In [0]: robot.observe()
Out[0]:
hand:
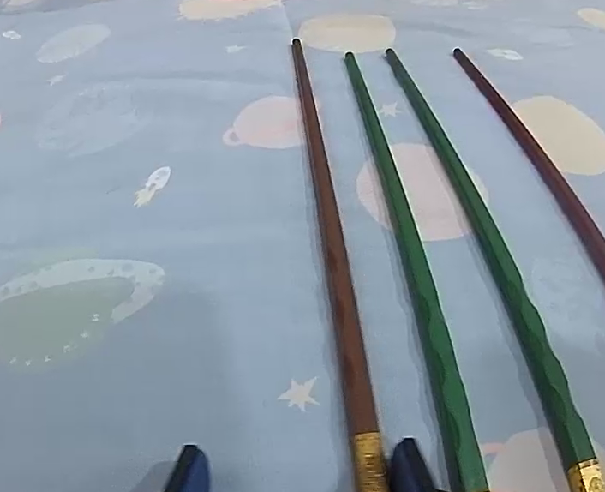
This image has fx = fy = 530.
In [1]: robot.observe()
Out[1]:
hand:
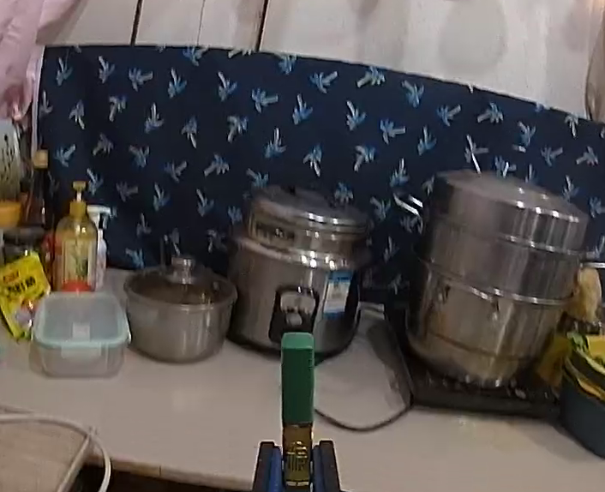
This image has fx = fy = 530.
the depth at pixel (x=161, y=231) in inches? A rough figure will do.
~46 inches

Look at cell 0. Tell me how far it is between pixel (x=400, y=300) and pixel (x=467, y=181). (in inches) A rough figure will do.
~2 inches

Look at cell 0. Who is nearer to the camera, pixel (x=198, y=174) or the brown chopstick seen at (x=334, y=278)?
The brown chopstick seen at (x=334, y=278)

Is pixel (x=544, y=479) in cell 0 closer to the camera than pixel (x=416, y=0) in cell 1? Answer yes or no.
Yes

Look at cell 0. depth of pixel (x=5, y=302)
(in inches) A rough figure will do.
~6 inches

